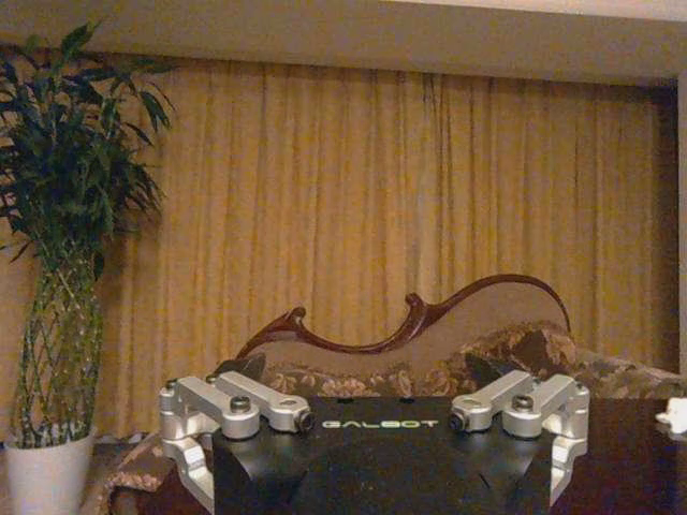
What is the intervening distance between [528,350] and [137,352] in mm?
2123

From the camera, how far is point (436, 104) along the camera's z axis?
8.802 feet

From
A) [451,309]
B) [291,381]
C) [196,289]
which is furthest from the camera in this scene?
[196,289]

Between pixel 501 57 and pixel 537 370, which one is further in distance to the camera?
pixel 501 57

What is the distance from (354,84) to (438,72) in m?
0.53

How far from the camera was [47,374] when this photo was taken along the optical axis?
6.203 ft

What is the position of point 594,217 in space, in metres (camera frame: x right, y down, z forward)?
(1.624, -0.295, 2.741)

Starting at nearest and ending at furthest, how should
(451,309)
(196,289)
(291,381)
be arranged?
(291,381) → (451,309) → (196,289)

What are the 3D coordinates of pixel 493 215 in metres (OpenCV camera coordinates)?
(0.942, -0.302, 2.689)

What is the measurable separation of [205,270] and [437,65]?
1.86 meters

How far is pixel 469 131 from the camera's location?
2700 millimetres

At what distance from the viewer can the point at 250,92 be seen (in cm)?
258.1

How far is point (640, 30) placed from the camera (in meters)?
2.02

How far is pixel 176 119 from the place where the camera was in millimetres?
2542

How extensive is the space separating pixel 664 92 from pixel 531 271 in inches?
60.79

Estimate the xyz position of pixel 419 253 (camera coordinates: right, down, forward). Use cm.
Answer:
(45.7, -5.4, 262.3)

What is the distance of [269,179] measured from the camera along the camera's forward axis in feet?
8.44

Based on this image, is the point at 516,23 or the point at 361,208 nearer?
the point at 516,23

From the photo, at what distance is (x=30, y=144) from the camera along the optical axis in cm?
167.8

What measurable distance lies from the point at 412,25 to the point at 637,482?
208.2cm

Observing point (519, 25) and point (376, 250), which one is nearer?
point (519, 25)

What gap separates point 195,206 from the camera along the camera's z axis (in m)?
2.54

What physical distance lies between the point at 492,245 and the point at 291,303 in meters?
1.31
